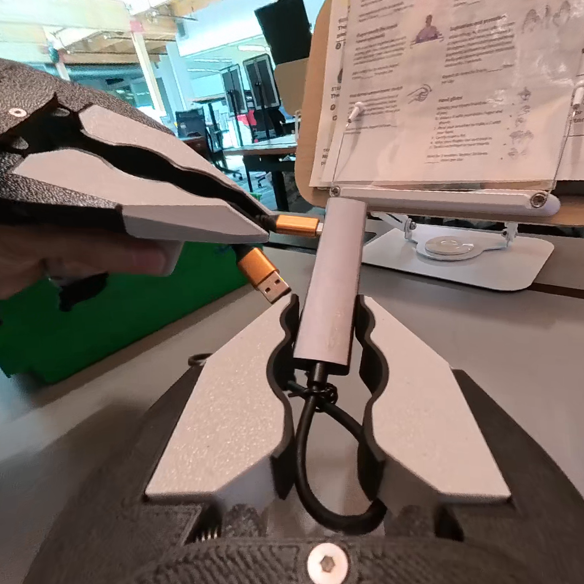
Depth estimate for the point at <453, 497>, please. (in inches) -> 2.2 inches
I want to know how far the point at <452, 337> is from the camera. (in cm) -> 28.8 centimeters
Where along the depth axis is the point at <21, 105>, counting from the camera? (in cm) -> 17.2 centimeters
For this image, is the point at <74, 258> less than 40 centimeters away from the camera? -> Yes
